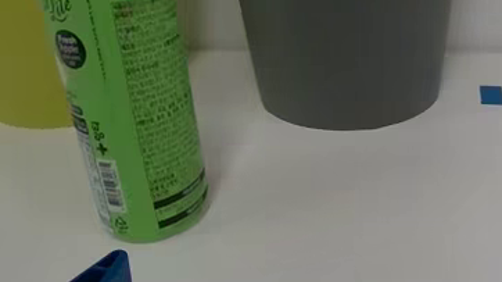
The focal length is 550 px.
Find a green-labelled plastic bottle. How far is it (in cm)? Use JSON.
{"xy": [122, 52], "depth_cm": 25.8}
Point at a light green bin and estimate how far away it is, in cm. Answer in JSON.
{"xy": [24, 32], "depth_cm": 40.6}
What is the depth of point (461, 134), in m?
0.406
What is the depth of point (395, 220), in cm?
31.5
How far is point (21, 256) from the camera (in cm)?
30.0
